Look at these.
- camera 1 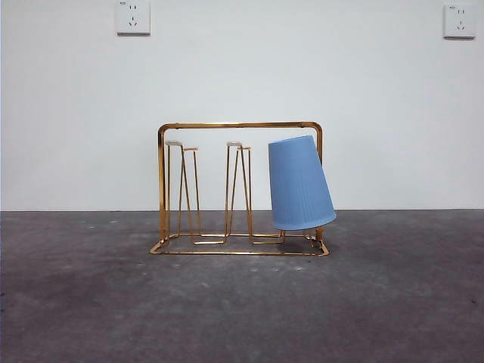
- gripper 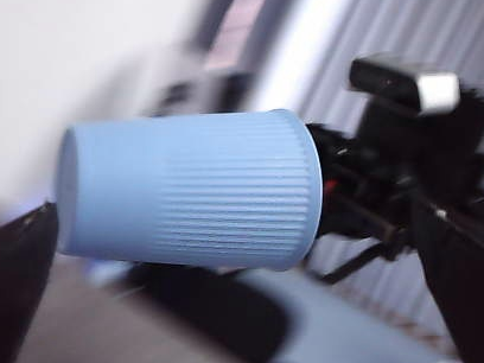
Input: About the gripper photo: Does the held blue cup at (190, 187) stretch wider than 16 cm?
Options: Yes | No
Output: No
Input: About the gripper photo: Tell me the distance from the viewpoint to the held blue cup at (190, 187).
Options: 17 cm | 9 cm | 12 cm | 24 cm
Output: 24 cm
